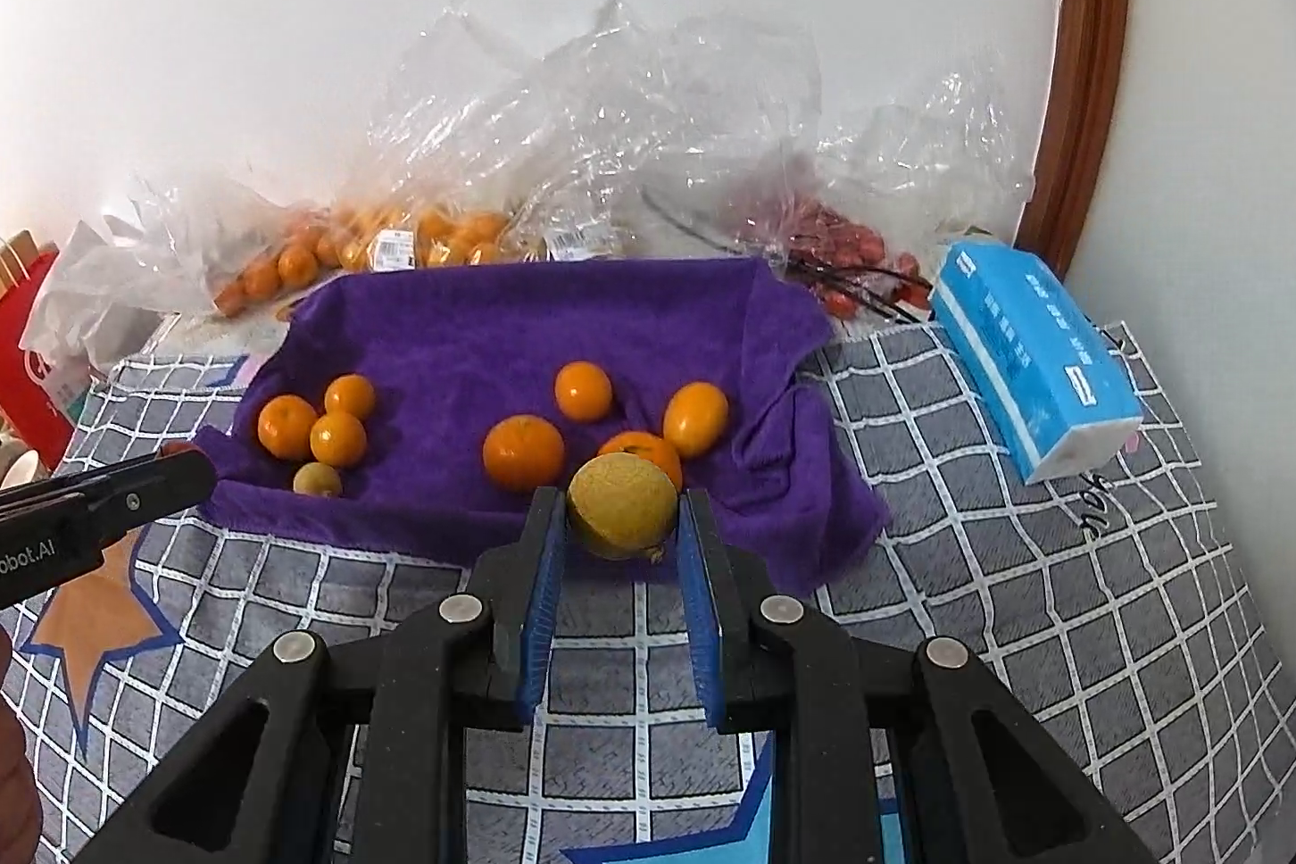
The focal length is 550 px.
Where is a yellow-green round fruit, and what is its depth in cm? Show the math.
Pixel: (622, 505)
Endpoints: (568, 506), (677, 506)
Size in pixels = 677 - 568 = 109 px
Actual size ≈ 2.3 cm
Depth = focal length · actual size / size in pixels = 550 · 2.3 / 109 = 11.6 cm
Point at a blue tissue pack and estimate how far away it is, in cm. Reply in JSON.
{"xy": [1059, 396], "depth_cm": 22.1}
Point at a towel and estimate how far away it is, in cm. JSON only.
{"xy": [459, 352], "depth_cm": 36.4}
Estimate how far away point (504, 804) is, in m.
0.16
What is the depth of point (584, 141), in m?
0.37
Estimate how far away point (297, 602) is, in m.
0.23
